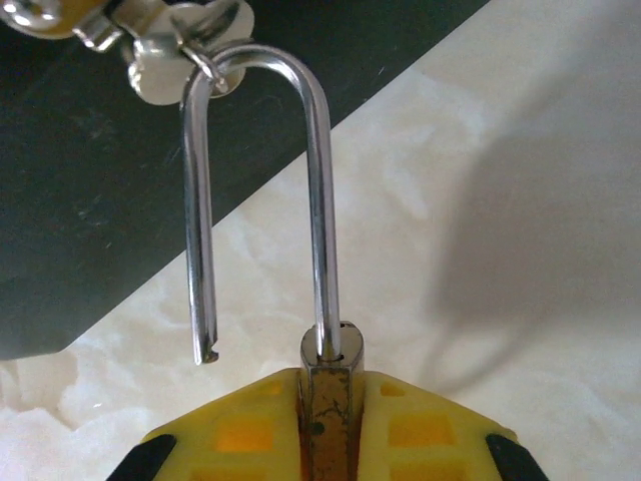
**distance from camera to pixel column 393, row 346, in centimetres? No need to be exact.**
around 10 cm

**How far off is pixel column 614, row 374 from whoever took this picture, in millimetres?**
around 89 mm

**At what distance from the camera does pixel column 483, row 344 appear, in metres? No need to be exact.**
around 0.10 m

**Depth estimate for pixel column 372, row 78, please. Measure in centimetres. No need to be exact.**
around 11 cm

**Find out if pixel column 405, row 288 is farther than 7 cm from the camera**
yes

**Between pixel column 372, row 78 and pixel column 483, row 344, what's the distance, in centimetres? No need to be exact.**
around 8 cm

